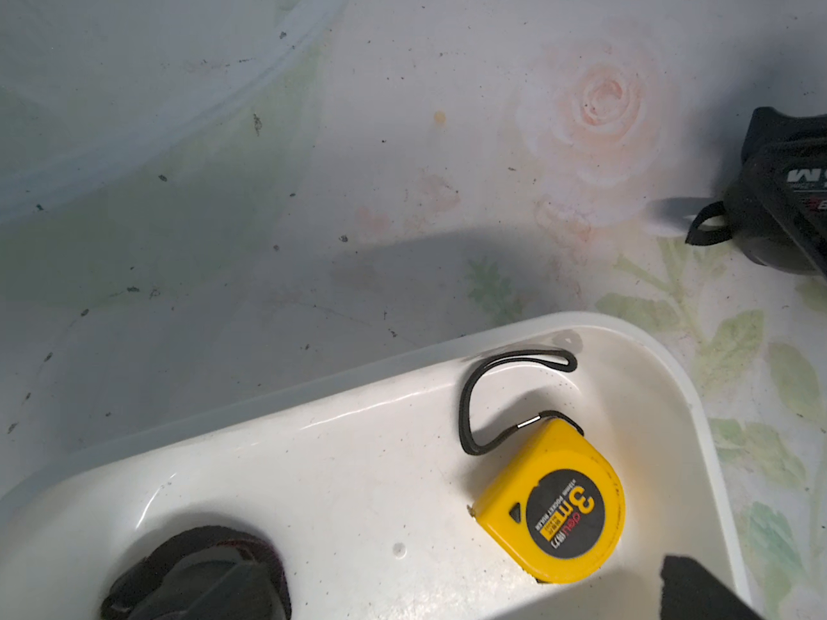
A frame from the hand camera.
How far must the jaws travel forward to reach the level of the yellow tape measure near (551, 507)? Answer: 6.8 cm
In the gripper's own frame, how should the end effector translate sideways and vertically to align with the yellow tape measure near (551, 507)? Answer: 3.8 cm to the right and 6.1 cm down
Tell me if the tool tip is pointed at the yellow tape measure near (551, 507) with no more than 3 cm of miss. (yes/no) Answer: No
